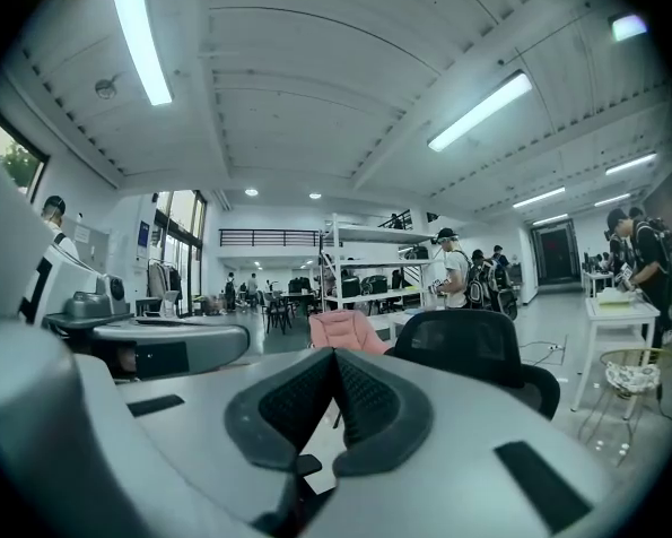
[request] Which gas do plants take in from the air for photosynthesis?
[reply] Carbon dioxide
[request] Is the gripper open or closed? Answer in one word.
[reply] Closed
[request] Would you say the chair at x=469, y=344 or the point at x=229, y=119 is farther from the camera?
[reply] The point at x=229, y=119.
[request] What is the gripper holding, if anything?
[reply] Nothing
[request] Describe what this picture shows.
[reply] A wide-angle view over a gripper shows a large white-walled indoor space with people, chairs, tables, white shelving and long ceiling lights.
